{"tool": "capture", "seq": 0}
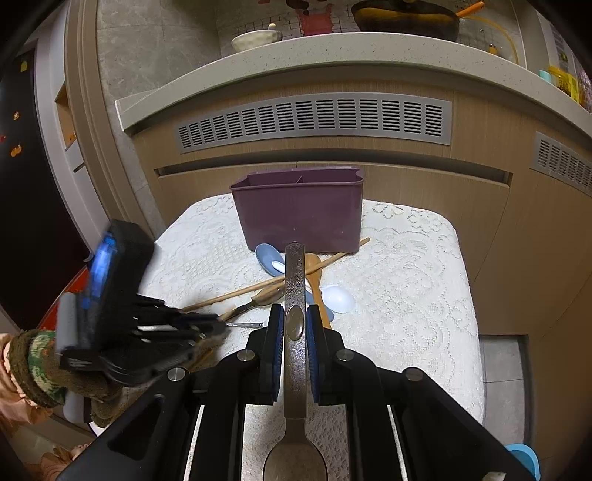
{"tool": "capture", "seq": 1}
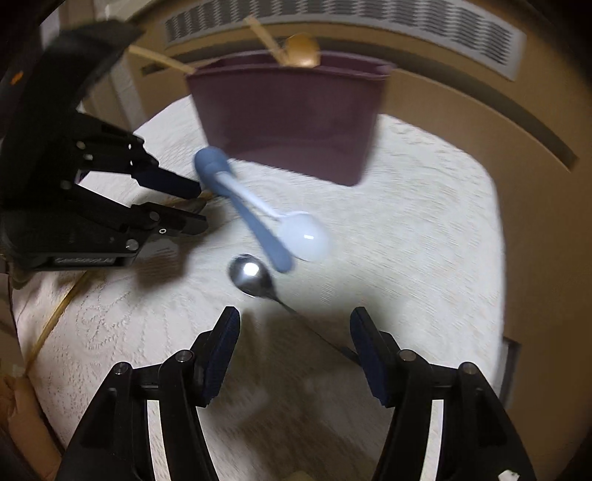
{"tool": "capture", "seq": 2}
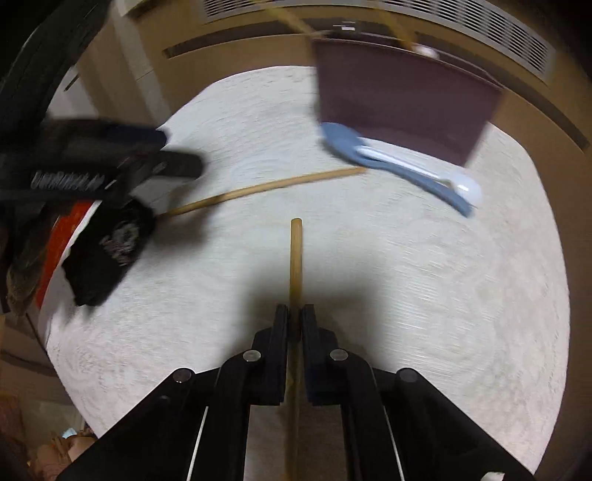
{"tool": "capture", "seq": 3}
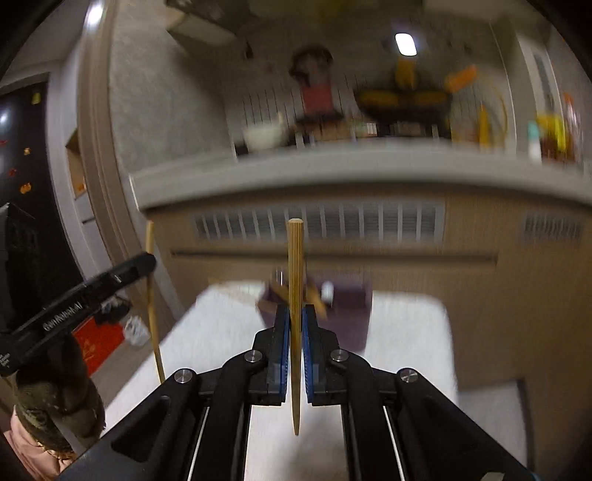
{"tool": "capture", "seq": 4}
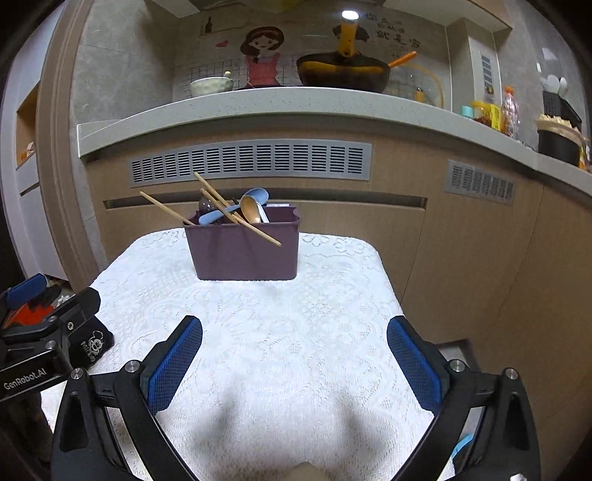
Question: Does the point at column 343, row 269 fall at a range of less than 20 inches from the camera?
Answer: Yes

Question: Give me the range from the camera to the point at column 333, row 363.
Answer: 9.3 inches

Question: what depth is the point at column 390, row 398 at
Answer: 7.4 inches

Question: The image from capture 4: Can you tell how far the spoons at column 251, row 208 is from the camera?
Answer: 14.6 inches

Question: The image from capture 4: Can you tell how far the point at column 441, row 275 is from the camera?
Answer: 21.4 inches

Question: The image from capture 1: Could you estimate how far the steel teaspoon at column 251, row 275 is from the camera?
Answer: 5.6 inches

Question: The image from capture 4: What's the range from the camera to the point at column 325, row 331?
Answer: 11.1 inches

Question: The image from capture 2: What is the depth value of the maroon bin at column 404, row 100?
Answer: 5.9 inches

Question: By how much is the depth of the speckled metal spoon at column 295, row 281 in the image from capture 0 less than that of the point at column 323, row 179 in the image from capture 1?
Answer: 3.0 inches

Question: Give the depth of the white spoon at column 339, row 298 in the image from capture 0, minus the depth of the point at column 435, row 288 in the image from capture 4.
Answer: -11.6 inches

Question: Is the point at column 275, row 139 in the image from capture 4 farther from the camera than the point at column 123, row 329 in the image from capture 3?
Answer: No

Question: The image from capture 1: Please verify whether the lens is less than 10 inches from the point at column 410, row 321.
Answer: Yes

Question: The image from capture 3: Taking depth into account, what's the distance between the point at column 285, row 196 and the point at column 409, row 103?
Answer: 14.8 inches

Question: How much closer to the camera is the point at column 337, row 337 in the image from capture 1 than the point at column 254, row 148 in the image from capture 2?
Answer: 3.2 inches

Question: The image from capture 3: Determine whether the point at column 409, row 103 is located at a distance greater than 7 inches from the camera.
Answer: Yes

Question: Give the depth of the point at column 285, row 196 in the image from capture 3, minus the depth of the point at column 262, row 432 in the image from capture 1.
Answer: 13.6 inches

